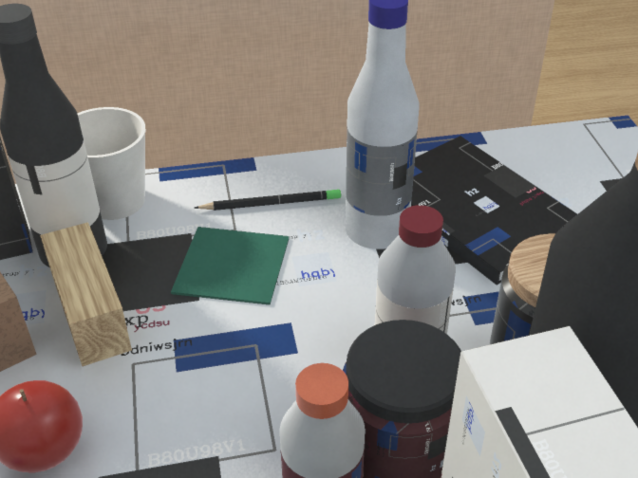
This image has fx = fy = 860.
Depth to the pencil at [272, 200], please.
32.5 in
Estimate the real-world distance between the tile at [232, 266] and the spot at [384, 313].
7.4 in
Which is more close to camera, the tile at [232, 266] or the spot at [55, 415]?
the spot at [55, 415]
